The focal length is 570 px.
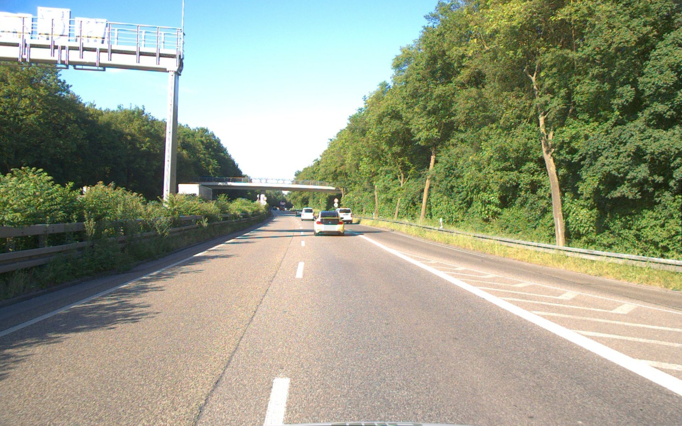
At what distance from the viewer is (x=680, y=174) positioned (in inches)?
665

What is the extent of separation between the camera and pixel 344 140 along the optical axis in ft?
235

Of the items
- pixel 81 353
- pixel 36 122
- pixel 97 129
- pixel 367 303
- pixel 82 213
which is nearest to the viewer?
pixel 81 353

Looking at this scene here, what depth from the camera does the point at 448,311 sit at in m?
8.89

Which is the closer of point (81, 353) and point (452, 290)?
point (81, 353)

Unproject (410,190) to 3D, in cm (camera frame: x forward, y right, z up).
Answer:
(5390, 601, 169)

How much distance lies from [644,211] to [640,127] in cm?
344

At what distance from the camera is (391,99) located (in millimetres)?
45293

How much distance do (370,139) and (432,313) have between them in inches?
2136

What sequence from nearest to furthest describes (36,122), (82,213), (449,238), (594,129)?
(82,213) < (594,129) < (449,238) < (36,122)

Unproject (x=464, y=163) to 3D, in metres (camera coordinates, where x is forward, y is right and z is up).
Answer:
(37.57, 7.73, 2.85)

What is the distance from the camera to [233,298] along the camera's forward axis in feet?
32.9

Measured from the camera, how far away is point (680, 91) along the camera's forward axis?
16972 millimetres

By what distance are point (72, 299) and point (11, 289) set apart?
3.25 feet

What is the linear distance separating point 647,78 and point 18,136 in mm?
58531

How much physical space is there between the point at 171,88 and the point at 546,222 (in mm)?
18306

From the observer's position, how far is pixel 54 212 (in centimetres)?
1282

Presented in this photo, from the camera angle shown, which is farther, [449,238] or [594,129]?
[449,238]

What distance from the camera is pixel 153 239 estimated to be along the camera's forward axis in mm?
18263

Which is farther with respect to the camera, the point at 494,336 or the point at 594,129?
the point at 594,129

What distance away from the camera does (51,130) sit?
60.8 metres

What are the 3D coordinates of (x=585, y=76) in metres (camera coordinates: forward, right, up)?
(20.19, 8.43, 4.47)

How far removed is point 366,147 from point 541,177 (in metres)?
38.5
